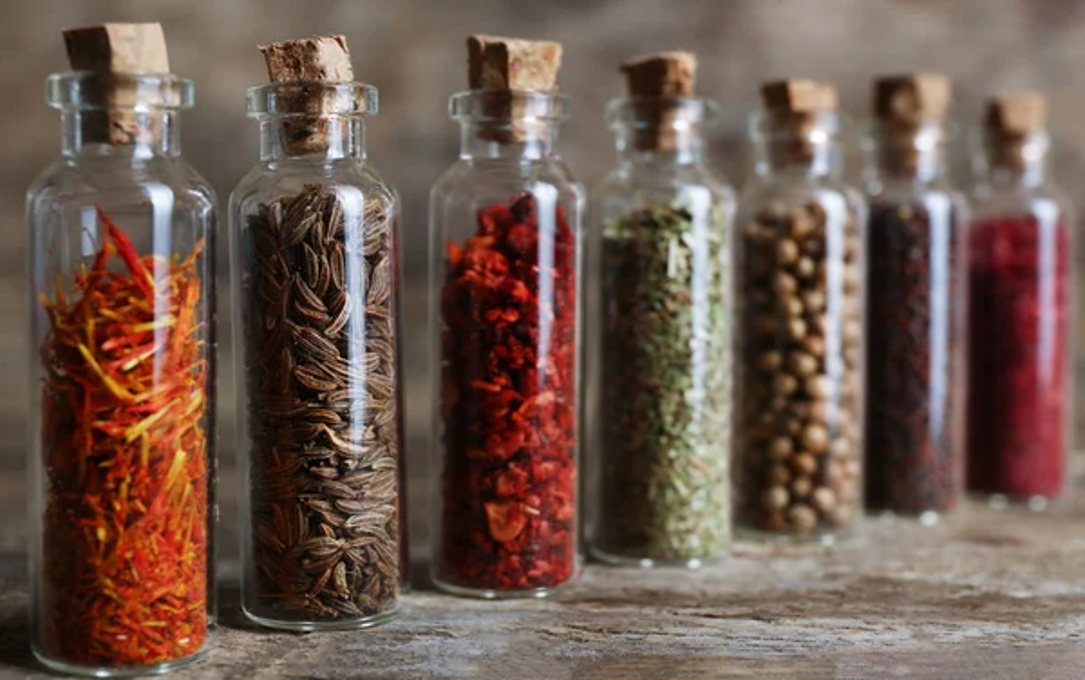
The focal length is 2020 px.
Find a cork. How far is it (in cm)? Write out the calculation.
Pixel: (118, 60)
Edge pixels: (116, 24), (118, 143)
Size in the image = sqrt((118 - 116)^2 + (143 - 24)^2) = 119 px
Real size: about 1.3 cm
Depth = focal length * real size / size in the image = 2020 * 1.3 / 119 = 22.1 cm
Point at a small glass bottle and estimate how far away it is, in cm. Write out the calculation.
Pixel: (317, 358)
Edge pixels: (317, 38), (322, 624)
Size in the image = sqrt((322 - 317)^2 + (624 - 38)^2) = 586 px
Real size: about 6.9 cm
Depth = focal length * real size / size in the image = 2020 * 6.9 / 586 = 23.8 cm
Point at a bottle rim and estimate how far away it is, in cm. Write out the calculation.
Pixel: (118, 91)
Edge pixels: (46, 89), (194, 93)
Size in the image = sqrt((194 - 46)^2 + (93 - 89)^2) = 148 px
Real size: about 1.7 cm
Depth = focal length * real size / size in the image = 2020 * 1.7 / 148 = 23.2 cm
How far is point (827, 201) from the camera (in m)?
0.290
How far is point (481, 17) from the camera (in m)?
0.351
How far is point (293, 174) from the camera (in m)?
0.242
